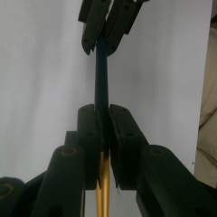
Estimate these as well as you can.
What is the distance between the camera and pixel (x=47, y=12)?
17.4 cm.
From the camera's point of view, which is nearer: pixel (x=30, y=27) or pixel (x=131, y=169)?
Pixel (x=131, y=169).
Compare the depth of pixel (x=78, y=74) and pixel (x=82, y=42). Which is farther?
Pixel (x=78, y=74).
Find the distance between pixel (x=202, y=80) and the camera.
22.1 cm.
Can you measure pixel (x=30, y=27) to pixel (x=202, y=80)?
18.2 cm.
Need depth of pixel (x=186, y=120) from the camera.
21.3 cm.
